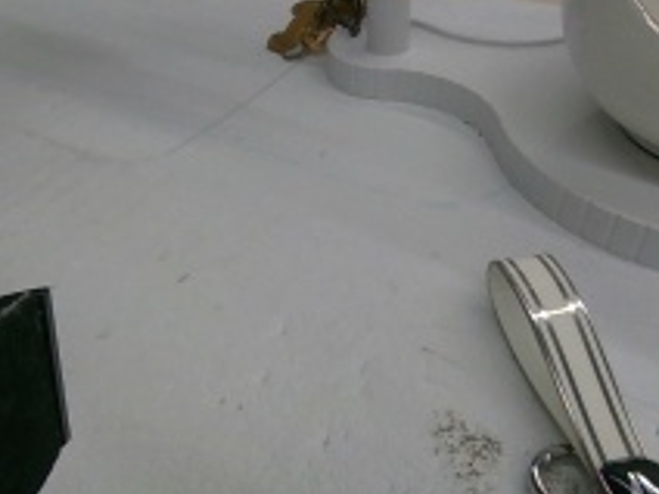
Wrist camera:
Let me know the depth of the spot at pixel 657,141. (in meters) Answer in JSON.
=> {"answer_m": 0.233}
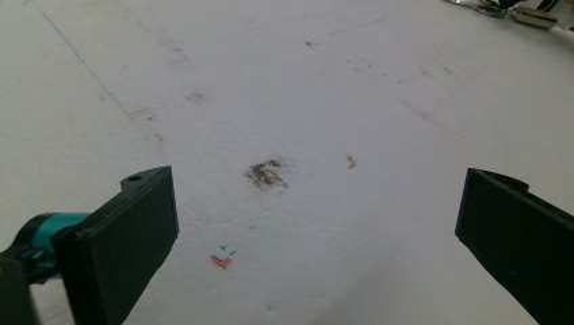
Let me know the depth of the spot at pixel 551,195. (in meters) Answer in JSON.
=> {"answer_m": 0.207}
